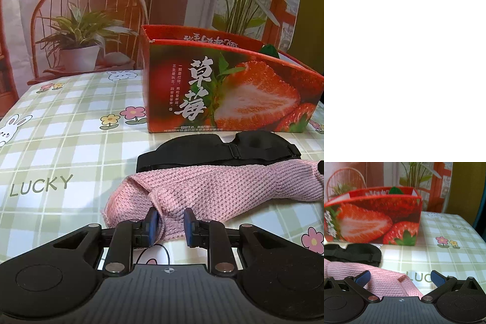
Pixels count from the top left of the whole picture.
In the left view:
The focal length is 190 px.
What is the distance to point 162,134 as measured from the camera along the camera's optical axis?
9.96 inches

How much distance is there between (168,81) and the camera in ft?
0.65

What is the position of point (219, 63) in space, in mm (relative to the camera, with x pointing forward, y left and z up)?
(185, -64, 113)

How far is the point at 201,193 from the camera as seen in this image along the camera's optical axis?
0.15 metres

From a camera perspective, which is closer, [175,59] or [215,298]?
[215,298]

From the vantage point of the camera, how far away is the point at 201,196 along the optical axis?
5.84 inches

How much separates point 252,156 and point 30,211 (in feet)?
0.85

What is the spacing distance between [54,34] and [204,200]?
2.054 ft

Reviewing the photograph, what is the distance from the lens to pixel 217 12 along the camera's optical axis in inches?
16.35

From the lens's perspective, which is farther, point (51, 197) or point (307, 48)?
point (307, 48)

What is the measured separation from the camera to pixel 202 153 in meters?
0.20

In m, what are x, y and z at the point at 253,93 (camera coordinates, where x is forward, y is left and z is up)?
(0.217, -0.121, 0.093)

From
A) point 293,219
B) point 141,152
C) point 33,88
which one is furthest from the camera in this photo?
point 33,88

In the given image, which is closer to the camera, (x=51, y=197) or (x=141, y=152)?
(x=51, y=197)

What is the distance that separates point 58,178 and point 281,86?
316 millimetres

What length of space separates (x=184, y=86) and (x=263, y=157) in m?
0.13

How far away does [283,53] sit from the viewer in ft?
0.94

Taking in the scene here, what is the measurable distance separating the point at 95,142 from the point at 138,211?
0.444 ft

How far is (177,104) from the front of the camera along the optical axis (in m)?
0.22

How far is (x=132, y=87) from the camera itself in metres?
0.36

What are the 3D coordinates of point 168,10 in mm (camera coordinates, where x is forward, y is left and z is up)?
(406, -14, 437)

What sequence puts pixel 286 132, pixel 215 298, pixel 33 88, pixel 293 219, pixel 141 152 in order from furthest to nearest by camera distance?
1. pixel 33 88
2. pixel 286 132
3. pixel 141 152
4. pixel 293 219
5. pixel 215 298
